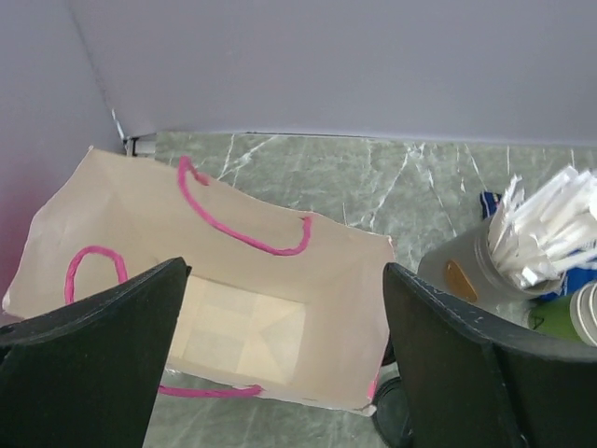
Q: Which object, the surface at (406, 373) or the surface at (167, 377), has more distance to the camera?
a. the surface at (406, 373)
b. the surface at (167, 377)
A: b. the surface at (167, 377)
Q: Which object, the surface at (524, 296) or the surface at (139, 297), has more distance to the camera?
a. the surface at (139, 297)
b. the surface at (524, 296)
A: b. the surface at (524, 296)
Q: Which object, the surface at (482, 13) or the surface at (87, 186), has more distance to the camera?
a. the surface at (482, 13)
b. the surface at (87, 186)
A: a. the surface at (482, 13)
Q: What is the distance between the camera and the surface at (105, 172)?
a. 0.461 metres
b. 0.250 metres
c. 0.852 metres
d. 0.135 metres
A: b. 0.250 metres
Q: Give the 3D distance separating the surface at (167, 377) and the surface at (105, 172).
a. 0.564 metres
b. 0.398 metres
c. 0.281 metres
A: c. 0.281 metres
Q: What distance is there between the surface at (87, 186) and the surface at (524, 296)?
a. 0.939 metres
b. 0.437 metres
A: b. 0.437 metres
